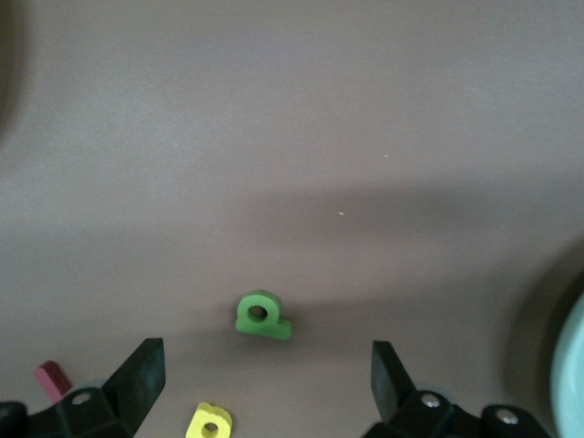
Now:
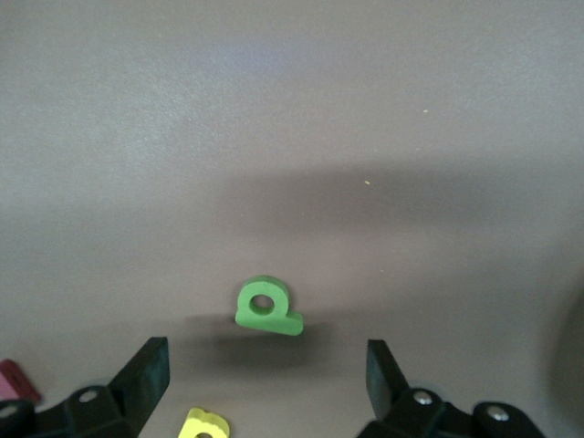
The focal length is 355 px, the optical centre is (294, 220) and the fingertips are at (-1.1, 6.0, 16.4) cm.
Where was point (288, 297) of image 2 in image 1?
[279, 308]
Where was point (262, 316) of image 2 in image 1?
[257, 323]
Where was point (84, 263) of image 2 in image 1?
[112, 281]
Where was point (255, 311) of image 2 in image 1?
[251, 319]
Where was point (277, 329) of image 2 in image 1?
[270, 334]
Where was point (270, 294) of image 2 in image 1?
[264, 305]
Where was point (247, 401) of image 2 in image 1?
[247, 395]
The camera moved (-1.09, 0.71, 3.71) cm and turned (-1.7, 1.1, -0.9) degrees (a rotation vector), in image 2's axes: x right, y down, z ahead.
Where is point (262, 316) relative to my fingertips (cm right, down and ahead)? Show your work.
Same point in image 1: (257, 323)
Lens distortion: small
Corrected for the turn = (257, 323) rotated by (1.7, -1.1, 0.9) degrees = (249, 311)
Shift in x = 249 - 262 = -13 px
Pixels from centre = 249 - 294 = -45 px
Depth = (focal length * move right - pixels from centre * move ahead) / shift = (355 * (-1.09) - (-45) * 3.71) / (-13) = (-386.95 - (-166.95)) / (-13) = -220 / (-13) = 16.9 cm
Right of the camera = (x - centre x) * depth / focal length = (262 - 294) * 16.9 / 355 = -1.5 cm
Down from the camera = (y - centre y) * depth / focal length = (316 - 220) * 16.9 / 355 = 4.6 cm
From the fingertips = (right, down, depth) - fingertips = (-1.5, 4.6, 16.9) - (-1.1, 6.0, 16.4) = (-0.4, -1.4, 0.5) cm
Between the fingers? maybe
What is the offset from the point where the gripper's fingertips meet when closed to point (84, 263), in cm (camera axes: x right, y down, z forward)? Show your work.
Same point in image 1: (112, 281)
Lens distortion: small
Corrected for the turn = (112, 281) rotated by (1.7, -1.1, 0.9) degrees = (103, 268)
Shift in x = 103 - 84 = 19 px
Pixels from centre = 103 - 294 = -191 px
Depth = (focal length * move right - pixels from centre * move ahead) / shift = (355 * (-1.09) - (-191) * 3.71) / 19 = (-386.95 - (-708.61)) / 19 = 321.66 / 19 = 16.9 cm
Right of the camera = (x - centre x) * depth / focal length = (84 - 294) * 16.9 / 355 = -10.0 cm
Down from the camera = (y - centre y) * depth / focal length = (263 - 220) * 16.9 / 355 = 2.0 cm
From the fingertips = (right, down, depth) - fingertips = (-10.0, 2.0, 16.9) - (-1.1, 6.0, 16.4) = (-8.9, -4.0, 0.5) cm
Between the fingers? no
